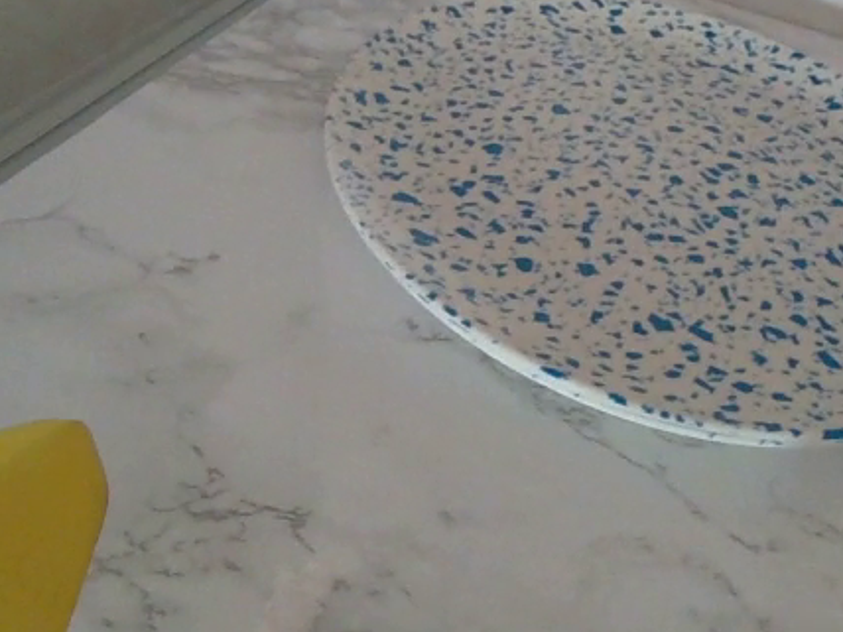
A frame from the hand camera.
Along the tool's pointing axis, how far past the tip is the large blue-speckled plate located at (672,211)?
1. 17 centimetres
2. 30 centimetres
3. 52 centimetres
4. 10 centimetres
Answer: 1. 17 centimetres
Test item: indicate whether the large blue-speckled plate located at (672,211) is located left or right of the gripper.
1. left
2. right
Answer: 2. right
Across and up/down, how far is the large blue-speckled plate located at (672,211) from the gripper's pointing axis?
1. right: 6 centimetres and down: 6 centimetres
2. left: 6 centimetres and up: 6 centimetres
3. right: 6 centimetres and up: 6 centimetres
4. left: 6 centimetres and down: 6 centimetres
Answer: 1. right: 6 centimetres and down: 6 centimetres
